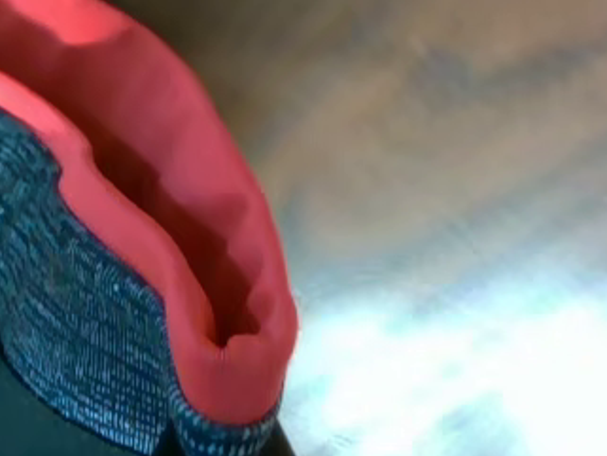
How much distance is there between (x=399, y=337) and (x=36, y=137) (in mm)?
129

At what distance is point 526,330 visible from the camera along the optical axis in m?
0.20

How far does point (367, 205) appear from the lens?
192mm

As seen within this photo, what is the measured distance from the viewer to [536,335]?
196mm

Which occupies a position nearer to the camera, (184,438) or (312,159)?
(184,438)

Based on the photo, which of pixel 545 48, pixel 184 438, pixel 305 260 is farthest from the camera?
pixel 305 260

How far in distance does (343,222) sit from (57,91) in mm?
97

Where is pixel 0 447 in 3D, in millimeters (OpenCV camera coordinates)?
(-108, 78, 206)

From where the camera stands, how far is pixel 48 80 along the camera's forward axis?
7.13 inches

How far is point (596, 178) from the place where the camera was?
0.18m

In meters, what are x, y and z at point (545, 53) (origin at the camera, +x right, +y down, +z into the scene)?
(0.065, -0.047, 0.176)

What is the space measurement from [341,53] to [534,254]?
0.268 feet

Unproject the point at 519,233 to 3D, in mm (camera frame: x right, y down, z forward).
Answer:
(62, 2, 189)

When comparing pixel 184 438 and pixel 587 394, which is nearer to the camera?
pixel 184 438

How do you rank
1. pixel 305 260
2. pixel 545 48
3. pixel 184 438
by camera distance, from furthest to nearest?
pixel 305 260 > pixel 545 48 > pixel 184 438

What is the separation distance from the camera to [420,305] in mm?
198

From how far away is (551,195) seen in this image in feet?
0.61

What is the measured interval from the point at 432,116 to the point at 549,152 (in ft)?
0.11

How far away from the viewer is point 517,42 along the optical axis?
0.18m

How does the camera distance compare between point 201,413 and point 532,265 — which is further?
point 532,265

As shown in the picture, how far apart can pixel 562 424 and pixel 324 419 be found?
0.07m

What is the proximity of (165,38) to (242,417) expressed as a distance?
13.8 centimetres

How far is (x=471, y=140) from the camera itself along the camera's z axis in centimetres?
18.4
